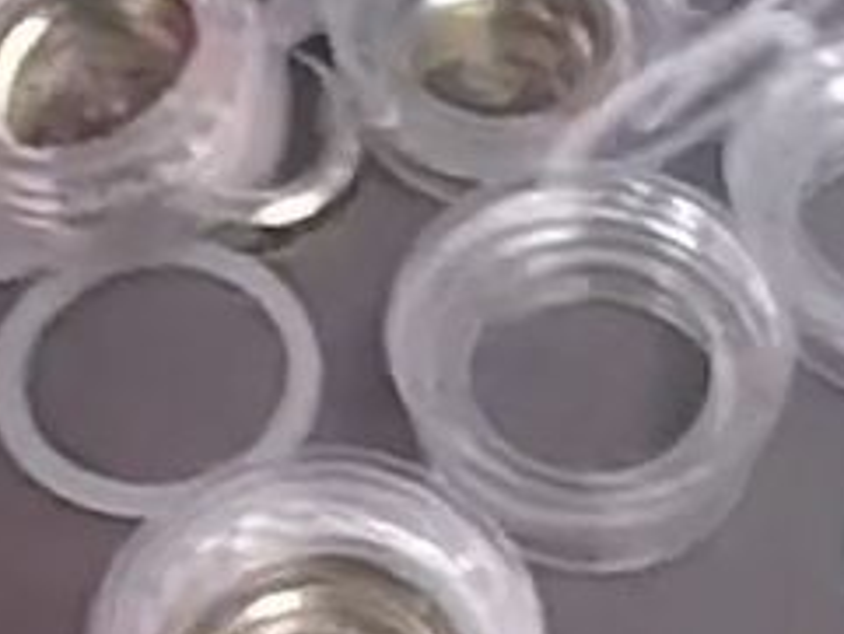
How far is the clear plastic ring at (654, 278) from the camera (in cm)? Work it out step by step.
Endpoints: (387, 368), (796, 368)
Physical size ~ 7.3 cm
Size in pixels = 796 - 387 = 409 px
Focal length ~ 2480 px
Distance from the camera = focal length * physical size / size in pixels = 2480 * 7.3 / 409 = 44.3 cm
